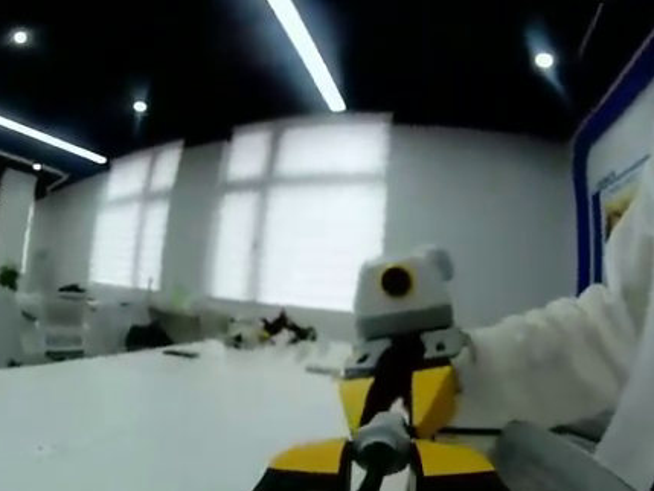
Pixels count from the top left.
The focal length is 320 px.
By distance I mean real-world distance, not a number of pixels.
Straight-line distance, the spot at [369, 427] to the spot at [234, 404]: 0.81 m.
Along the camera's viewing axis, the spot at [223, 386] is 0.92 m out.
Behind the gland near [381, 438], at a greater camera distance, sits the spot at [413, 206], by 2.25 m.
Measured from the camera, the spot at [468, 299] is 2.13 m away.
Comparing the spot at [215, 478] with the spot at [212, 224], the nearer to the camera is the spot at [215, 478].
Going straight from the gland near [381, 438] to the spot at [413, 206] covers 2.36 m.
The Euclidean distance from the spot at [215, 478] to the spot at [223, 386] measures 0.54 m.
